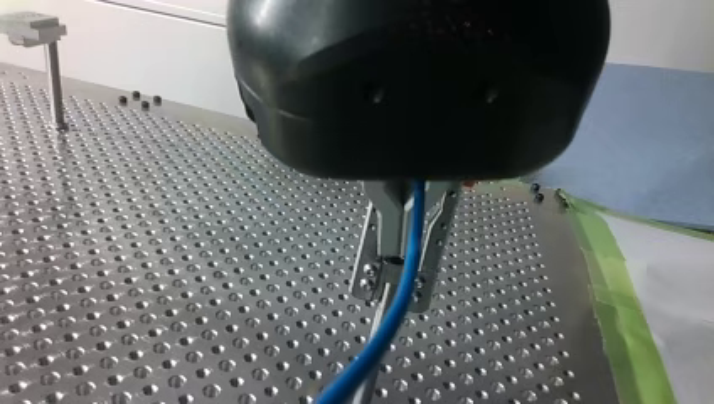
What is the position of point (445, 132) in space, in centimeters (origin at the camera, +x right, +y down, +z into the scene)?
(1.4, -1.5, 8.8)

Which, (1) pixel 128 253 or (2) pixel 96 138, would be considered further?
(2) pixel 96 138

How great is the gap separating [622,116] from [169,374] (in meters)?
0.82

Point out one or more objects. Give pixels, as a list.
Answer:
- blue cable [408,268]

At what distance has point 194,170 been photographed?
1.685 feet

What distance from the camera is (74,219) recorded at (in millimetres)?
400

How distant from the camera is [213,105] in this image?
115.1 cm

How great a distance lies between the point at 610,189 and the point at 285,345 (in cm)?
54.7

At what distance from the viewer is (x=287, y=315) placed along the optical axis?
1.132 ft

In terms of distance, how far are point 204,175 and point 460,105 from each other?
0.46 m

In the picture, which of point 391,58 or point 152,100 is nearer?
point 391,58

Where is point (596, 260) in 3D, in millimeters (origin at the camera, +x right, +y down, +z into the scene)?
(228, 41, 499)

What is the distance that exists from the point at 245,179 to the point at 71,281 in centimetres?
21.0

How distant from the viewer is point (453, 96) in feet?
0.28

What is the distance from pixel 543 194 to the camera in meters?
0.63

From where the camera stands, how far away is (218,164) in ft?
1.77

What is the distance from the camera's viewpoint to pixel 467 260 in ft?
1.49
